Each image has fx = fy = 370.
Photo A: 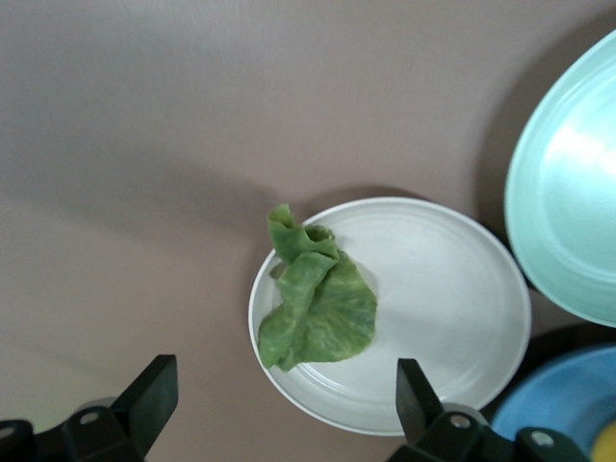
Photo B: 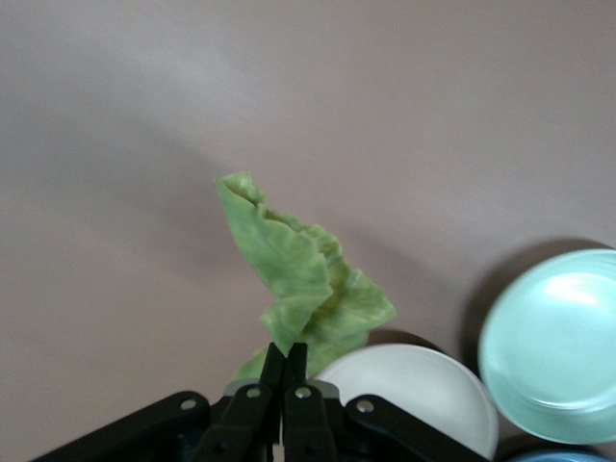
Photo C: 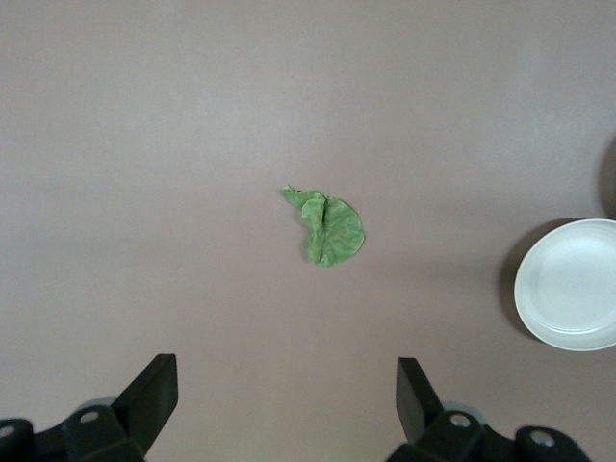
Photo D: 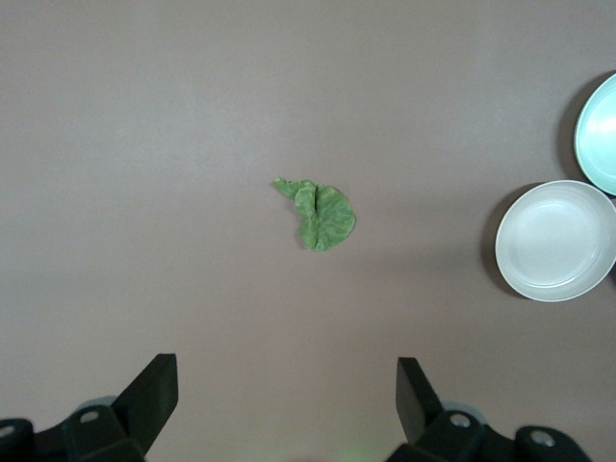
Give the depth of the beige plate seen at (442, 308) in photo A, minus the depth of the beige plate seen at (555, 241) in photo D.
-329 mm.
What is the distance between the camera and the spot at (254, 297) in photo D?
Approx. 647 mm.
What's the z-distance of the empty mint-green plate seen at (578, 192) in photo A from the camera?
Approx. 237 mm.
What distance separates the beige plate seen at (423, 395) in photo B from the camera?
Approx. 385 mm.
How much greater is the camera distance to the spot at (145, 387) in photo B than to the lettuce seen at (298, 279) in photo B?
Approx. 240 mm.
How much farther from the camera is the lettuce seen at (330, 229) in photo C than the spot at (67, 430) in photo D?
473 mm.
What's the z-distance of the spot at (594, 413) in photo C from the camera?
Approx. 589 mm.
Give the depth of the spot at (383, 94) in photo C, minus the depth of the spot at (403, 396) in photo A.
398 mm.
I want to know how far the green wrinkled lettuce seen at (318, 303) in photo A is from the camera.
Approx. 281 mm.
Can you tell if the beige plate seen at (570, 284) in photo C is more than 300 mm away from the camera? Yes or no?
Yes.
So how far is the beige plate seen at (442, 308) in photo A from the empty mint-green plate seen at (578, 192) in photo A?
Approx. 117 mm.
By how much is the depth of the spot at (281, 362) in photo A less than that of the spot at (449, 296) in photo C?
289 mm.
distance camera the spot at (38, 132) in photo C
Approx. 603 mm.
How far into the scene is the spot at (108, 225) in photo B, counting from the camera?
Approx. 376 mm.
